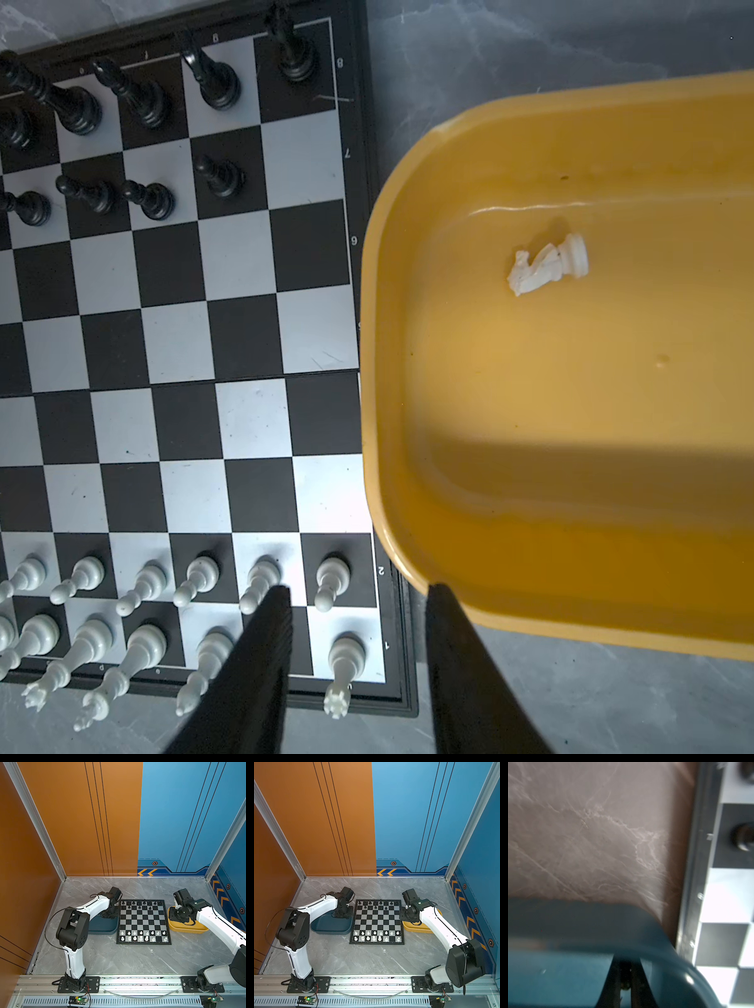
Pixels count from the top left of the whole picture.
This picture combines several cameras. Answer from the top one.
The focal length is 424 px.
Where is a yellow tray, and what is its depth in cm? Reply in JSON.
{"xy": [683, 391], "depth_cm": 18.4}
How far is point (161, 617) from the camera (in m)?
0.23
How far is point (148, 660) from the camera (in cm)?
21.7
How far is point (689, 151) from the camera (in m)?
0.15
